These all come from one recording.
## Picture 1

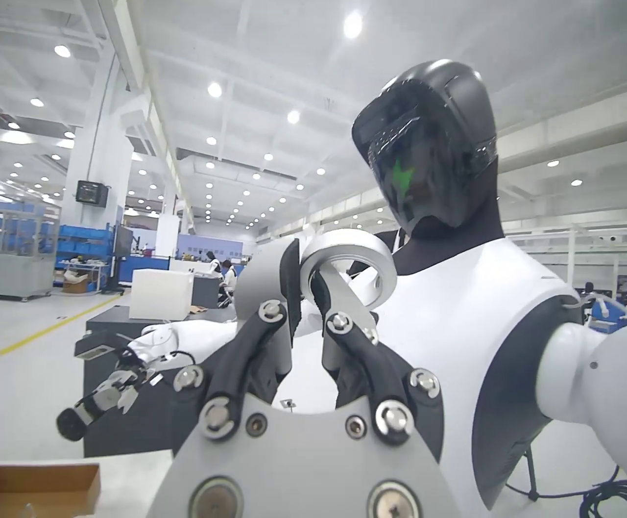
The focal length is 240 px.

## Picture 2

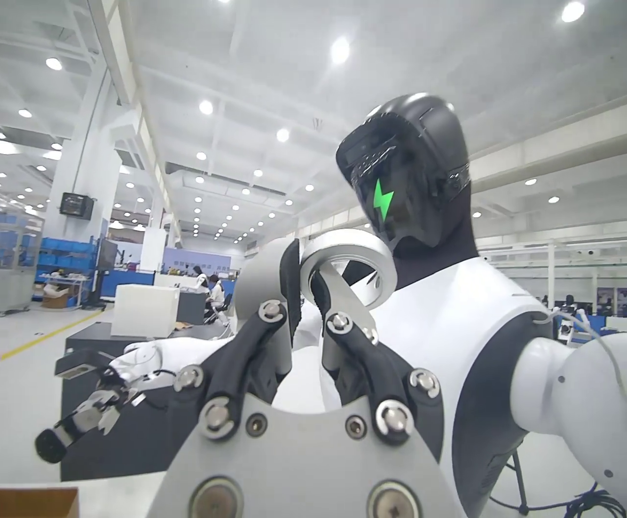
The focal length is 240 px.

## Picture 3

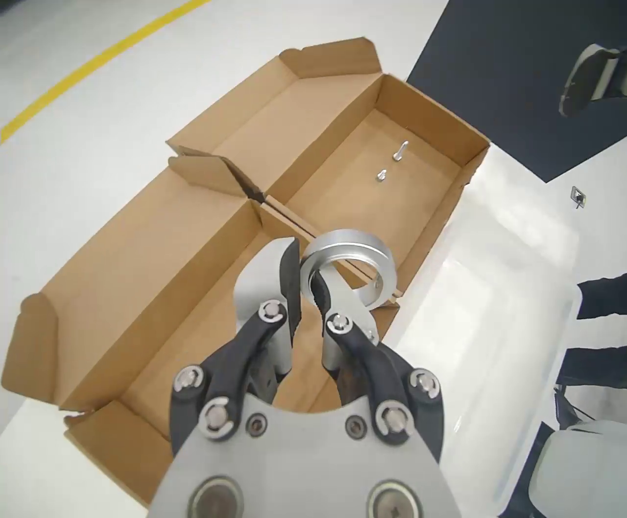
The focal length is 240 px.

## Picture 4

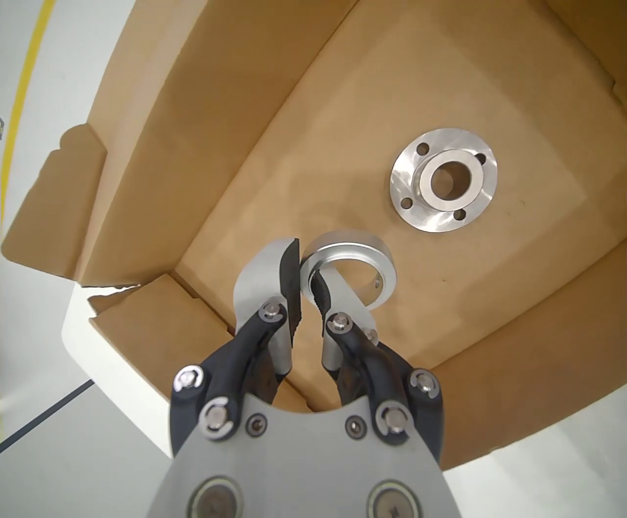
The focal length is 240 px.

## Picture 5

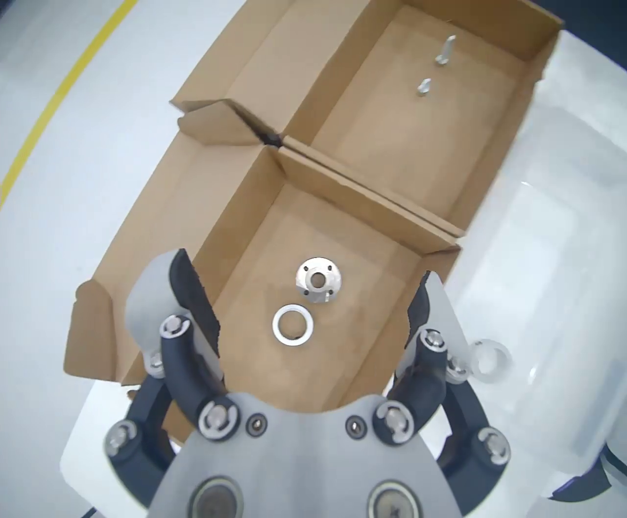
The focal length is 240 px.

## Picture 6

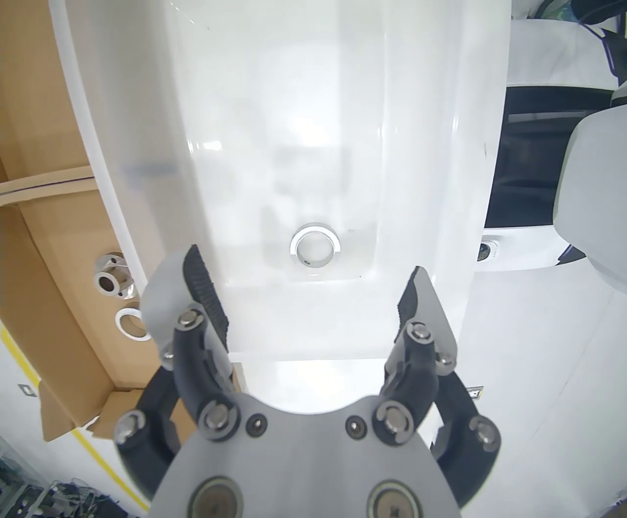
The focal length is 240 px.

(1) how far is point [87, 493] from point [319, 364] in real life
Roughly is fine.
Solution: 3.9 m
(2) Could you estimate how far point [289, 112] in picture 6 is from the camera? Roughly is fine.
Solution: 0.2 m
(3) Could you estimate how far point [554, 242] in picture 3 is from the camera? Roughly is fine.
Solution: 0.4 m
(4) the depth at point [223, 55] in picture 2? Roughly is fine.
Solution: 4.1 m
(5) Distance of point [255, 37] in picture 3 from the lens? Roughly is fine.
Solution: 1.4 m
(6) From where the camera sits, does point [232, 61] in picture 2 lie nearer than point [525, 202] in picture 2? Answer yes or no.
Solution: Yes
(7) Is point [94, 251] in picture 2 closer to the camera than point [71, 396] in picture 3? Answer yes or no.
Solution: No
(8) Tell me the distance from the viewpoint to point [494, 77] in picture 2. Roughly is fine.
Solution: 4.0 m
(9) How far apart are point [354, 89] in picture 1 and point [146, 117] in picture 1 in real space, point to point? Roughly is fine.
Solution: 4.7 m
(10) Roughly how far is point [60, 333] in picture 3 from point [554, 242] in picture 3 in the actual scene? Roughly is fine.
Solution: 0.8 m
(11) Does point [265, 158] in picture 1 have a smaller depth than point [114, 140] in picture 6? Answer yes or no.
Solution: No
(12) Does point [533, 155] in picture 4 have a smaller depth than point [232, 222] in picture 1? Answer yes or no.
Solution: Yes
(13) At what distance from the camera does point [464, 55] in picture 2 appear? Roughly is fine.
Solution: 3.7 m
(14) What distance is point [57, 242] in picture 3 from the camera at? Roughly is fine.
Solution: 1.0 m
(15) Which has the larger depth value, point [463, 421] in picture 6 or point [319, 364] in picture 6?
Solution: Point [319, 364] in picture 6
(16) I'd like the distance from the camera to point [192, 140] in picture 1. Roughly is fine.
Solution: 6.8 m
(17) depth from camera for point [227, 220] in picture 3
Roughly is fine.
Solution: 0.3 m
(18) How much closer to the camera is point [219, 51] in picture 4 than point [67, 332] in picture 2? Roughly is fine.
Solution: 3.6 m
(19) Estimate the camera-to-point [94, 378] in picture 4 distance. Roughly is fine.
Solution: 0.3 m
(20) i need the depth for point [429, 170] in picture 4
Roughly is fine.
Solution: 0.1 m
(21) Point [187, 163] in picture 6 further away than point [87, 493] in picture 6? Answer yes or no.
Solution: No
